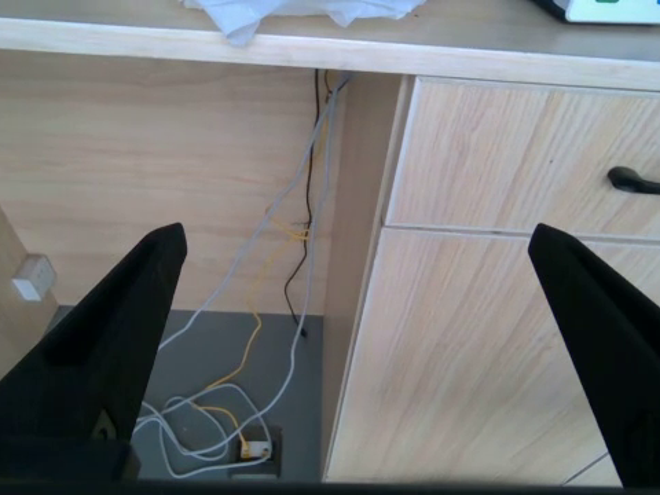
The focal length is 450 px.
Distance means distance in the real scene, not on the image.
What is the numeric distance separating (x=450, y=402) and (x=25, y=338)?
997 mm

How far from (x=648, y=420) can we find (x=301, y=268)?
3.358 feet

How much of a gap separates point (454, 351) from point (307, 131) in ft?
1.66

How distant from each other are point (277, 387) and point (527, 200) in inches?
34.90

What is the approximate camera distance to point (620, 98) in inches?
10.87

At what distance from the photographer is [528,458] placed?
70.6cm

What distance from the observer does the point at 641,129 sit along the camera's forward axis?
0.29 meters

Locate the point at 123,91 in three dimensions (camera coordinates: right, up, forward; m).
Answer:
(-0.358, 0.271, 0.787)

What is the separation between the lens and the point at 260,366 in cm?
112.2

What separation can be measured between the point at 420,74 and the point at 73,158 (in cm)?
83.6

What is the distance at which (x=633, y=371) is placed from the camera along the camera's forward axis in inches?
3.33

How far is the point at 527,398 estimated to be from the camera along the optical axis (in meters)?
0.57

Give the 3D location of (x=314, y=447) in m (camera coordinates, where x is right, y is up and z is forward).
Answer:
(-0.033, -0.452, 1.010)

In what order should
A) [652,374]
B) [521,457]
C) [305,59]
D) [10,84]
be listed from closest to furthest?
1. [652,374]
2. [305,59]
3. [521,457]
4. [10,84]

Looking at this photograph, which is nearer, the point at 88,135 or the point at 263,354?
the point at 88,135

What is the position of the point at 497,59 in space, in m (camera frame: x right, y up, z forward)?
(0.095, 0.106, 0.257)

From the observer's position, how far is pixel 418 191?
1.078 feet

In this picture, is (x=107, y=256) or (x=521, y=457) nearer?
(x=521, y=457)

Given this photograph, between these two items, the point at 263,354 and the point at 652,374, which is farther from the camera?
the point at 263,354

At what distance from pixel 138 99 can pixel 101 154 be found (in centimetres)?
15.6

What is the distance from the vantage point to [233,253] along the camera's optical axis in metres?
1.07

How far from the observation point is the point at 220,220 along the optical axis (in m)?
0.99

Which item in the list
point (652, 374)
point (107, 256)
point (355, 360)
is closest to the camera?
point (652, 374)
